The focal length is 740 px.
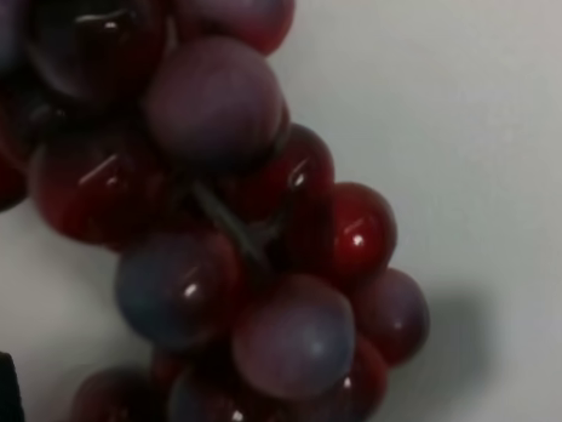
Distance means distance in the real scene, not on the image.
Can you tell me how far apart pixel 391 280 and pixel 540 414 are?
51 mm

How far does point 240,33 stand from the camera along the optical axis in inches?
4.34

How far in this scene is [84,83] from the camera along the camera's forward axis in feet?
0.327

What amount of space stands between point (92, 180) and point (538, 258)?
92 mm

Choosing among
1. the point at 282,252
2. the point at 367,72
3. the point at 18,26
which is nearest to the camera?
the point at 18,26

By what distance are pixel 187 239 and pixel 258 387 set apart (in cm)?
2.4

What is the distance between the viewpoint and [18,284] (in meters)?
0.155

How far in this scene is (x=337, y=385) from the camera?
0.113 meters

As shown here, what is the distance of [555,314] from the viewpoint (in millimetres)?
150

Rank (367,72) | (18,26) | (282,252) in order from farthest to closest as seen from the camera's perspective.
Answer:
(367,72) → (282,252) → (18,26)

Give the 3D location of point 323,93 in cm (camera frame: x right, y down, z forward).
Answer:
(0.8, -2.3, 14.5)

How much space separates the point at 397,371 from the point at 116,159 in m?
0.082

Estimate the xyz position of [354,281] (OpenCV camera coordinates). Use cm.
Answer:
(1.2, 1.2, 12.3)

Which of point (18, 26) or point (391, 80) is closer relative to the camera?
point (18, 26)

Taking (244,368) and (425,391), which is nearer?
(244,368)

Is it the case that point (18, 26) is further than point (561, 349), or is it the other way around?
point (561, 349)

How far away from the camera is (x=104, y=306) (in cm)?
15.5

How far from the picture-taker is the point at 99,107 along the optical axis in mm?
102

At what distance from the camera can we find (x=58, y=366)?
0.157m

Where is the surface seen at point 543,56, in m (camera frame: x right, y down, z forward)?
(0.050, -0.030, 0.142)

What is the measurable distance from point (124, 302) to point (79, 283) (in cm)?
5.9

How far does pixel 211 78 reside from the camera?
98 mm

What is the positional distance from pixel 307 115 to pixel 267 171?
0.028 m
